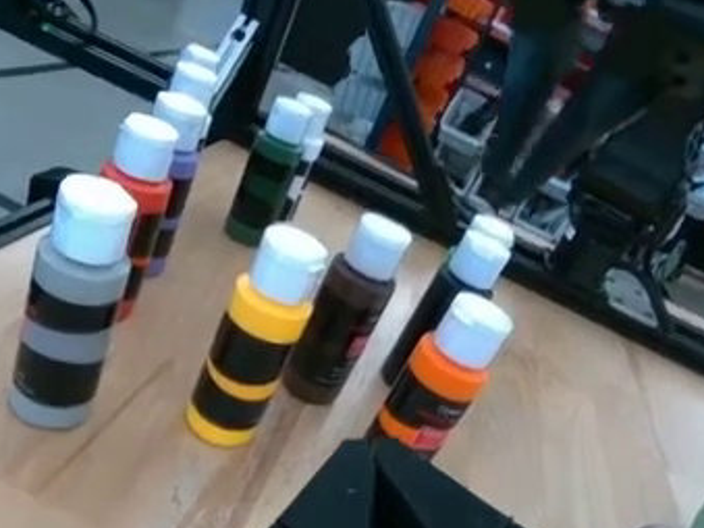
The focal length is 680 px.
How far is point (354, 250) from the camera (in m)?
0.314
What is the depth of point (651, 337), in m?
0.612
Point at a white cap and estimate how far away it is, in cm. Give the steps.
Position in the image: (94, 202)
Edge pixels: (82, 263), (103, 176)
Span in the image = √((103 - 82)² + (263 - 176)²) = 89 px
Actual span ≈ 3.1 cm
Depth = focal length × actual span / span in the image = 680 × 3.1 / 89 = 23.7 cm
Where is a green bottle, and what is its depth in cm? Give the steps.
Position in the image: (279, 148)
Edge pixels: (243, 241), (296, 99)
Span in the image = √((296 - 243)² + (241 - 99)²) = 152 px
Actual span ≈ 10.0 cm
Depth = focal length × actual span / span in the image = 680 × 10.0 / 152 = 44.7 cm
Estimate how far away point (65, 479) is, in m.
0.255
